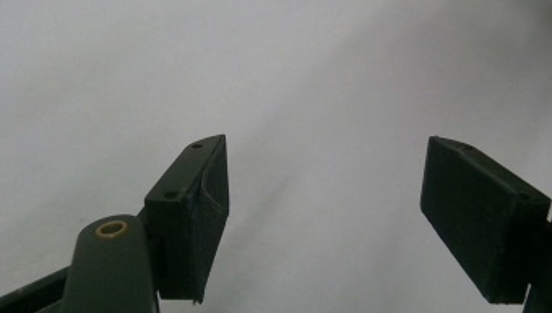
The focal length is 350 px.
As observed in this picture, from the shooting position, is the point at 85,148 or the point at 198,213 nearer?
the point at 198,213

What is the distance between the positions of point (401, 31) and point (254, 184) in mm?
154

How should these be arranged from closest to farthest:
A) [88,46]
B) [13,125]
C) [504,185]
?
[504,185] → [13,125] → [88,46]

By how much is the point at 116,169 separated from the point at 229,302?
0.075m

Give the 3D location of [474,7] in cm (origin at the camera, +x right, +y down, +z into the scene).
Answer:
(15.6, -11.7, 26.9)

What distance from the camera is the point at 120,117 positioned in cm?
16.6

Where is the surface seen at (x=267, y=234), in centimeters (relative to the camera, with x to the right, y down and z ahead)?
(-0.4, 3.5, 15.9)

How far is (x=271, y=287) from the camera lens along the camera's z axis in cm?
15.0

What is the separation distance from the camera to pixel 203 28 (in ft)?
0.651

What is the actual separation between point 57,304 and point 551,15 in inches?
15.16

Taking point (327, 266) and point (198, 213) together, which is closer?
point (198, 213)

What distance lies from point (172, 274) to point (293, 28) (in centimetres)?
17.6

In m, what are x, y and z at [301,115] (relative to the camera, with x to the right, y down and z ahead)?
(0.014, -0.022, 0.190)

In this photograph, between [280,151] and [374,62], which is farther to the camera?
[374,62]

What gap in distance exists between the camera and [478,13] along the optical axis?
26.6 cm

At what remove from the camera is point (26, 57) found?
16.7 centimetres

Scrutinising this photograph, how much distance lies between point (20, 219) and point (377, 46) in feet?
0.686

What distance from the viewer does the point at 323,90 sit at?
7.90 inches

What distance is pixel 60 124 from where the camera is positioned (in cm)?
15.8

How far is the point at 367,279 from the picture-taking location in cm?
16.1

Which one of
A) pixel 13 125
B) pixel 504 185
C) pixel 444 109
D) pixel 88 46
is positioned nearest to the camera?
pixel 504 185

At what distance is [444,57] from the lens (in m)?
0.237
